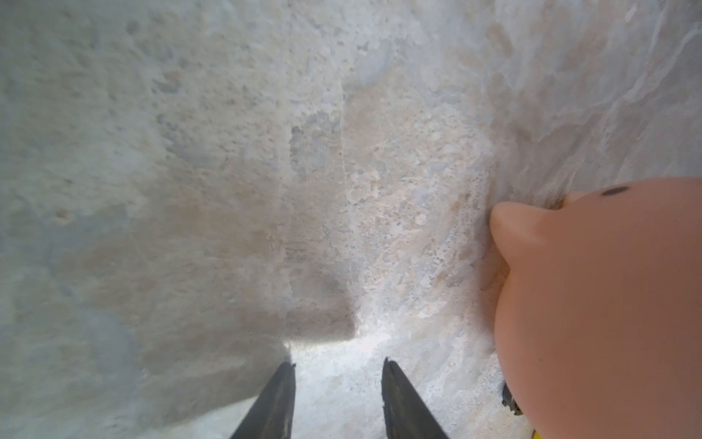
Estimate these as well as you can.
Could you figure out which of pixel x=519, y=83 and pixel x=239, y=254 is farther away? Measured from the camera, the farther of pixel x=519, y=83 and pixel x=239, y=254 is pixel x=519, y=83.
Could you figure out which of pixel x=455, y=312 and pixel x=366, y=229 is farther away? Measured from the camera, the farther of pixel x=455, y=312 and pixel x=366, y=229 is pixel x=455, y=312.
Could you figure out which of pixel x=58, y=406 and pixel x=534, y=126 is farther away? Measured from the camera, the farther of pixel x=58, y=406 and pixel x=534, y=126 is pixel x=534, y=126.
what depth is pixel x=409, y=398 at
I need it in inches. Pixel x=409, y=398 has a depth from the camera of 2.8 inches.
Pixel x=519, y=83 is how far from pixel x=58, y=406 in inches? The estimated distance from pixel x=519, y=83 to pixel x=58, y=406 is 7.6 inches.
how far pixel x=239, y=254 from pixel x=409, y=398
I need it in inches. The segment joining pixel x=239, y=254 and pixel x=409, y=398 has a length of 2.5 inches.
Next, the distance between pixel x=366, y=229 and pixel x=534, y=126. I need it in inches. From pixel x=366, y=229 to pixel x=534, y=126 it is 3.8 inches.
